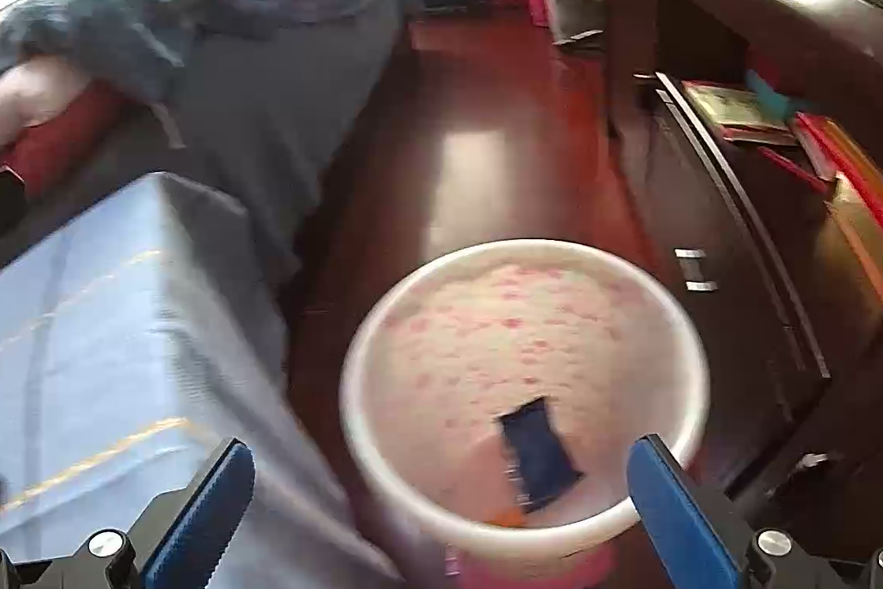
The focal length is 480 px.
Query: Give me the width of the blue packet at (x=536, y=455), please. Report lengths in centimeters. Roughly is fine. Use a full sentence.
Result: To grasp the blue packet at (x=536, y=455), the gripper must open about 6 cm.
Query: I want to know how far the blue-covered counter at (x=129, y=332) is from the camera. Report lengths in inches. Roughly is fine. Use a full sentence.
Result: The distance between the lens and the blue-covered counter at (x=129, y=332) is 9 in.
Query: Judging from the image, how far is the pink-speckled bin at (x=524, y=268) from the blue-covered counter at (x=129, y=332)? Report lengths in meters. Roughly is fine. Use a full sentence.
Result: The distance of the pink-speckled bin at (x=524, y=268) from the blue-covered counter at (x=129, y=332) is about 0.28 m.
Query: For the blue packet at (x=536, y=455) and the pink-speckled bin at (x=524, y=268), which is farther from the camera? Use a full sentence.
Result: For the blue packet at (x=536, y=455) versus the pink-speckled bin at (x=524, y=268), the deeper object is the blue packet.
